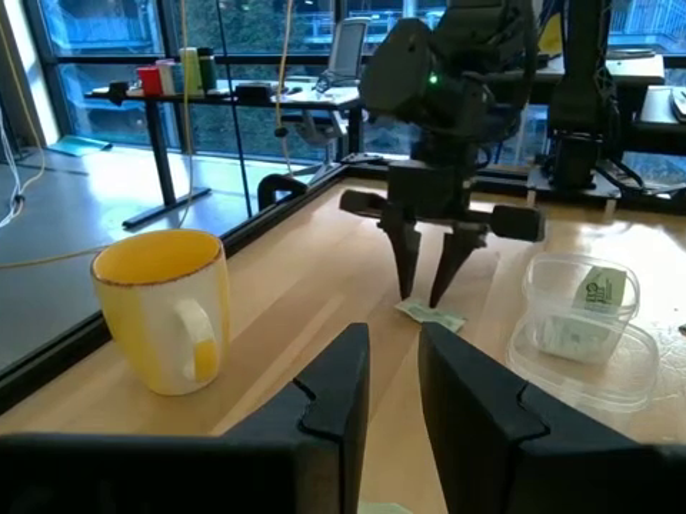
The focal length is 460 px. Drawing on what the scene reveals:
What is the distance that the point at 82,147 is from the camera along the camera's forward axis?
14.516 feet

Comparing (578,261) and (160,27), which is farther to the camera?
(160,27)

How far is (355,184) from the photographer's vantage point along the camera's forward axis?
76.9 cm

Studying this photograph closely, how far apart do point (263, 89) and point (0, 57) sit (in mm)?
2966

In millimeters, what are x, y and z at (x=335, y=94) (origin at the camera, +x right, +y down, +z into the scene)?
(-40, -794, 2272)

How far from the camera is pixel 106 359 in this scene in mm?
365

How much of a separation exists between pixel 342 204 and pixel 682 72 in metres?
2.739

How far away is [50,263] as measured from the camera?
2353 mm

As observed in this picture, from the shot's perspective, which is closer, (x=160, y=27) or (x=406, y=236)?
(x=406, y=236)

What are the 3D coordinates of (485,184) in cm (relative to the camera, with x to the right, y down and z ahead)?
(22.0, -11.2, 72.1)

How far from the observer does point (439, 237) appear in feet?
1.875

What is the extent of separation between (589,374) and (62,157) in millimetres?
4757

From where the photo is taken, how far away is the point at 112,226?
2.731m

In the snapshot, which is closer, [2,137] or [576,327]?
[576,327]

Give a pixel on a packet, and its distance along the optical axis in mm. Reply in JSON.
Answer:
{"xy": [605, 290], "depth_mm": 377}

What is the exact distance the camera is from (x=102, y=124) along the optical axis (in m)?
4.046

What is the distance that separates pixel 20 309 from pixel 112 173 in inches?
79.62

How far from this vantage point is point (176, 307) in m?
0.286
